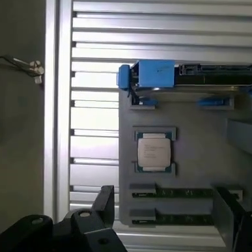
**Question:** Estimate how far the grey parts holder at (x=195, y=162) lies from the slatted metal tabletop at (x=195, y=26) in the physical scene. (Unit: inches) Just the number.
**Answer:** 7.1

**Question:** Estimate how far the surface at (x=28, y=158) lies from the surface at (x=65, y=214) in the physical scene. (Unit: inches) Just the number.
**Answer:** 36.9

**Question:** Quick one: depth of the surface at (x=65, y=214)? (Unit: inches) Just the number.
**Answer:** 14.5

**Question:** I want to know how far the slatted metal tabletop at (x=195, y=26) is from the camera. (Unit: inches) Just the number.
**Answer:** 13.1

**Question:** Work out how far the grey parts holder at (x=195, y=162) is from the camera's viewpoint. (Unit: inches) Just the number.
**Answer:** 13.4

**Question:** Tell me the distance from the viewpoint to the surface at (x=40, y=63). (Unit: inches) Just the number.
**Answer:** 33.0

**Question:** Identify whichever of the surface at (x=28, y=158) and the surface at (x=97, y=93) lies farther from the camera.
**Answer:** surface at (x=28, y=158)

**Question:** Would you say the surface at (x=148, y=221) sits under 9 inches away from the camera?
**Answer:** no

